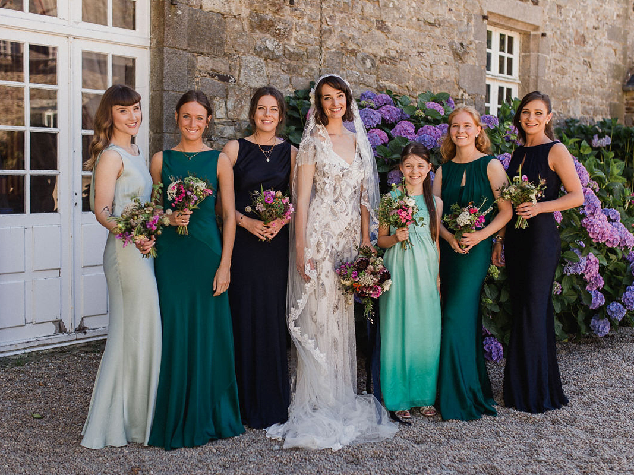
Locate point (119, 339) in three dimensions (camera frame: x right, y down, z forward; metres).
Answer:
(-1.04, 0.54, 3.31)

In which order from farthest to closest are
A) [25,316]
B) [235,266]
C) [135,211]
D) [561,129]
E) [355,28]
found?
[561,129], [355,28], [25,316], [235,266], [135,211]

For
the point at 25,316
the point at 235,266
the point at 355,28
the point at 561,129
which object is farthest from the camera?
the point at 561,129

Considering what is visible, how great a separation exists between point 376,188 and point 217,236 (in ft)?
3.39

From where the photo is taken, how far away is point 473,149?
3.91 metres

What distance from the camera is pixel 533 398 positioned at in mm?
3859

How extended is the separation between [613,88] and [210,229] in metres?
9.68

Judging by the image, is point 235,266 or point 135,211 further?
point 235,266

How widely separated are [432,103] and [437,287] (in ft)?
10.1

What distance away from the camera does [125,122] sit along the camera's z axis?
333cm

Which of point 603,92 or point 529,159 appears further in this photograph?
point 603,92

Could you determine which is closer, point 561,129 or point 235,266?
point 235,266

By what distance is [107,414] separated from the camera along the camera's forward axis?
3298 mm

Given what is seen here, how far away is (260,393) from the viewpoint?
362 centimetres

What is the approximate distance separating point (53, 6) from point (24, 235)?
1790 mm

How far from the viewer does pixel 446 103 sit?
22.7ft

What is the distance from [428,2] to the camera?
747cm

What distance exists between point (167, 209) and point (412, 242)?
145cm

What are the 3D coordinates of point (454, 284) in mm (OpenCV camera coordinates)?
(844, 287, 3828)

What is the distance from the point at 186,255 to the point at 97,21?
2.73 meters

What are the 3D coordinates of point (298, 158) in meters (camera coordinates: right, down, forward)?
(-0.11, -0.46, 3.62)

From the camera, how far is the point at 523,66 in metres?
9.30

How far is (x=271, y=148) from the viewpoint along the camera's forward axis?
12.0 ft
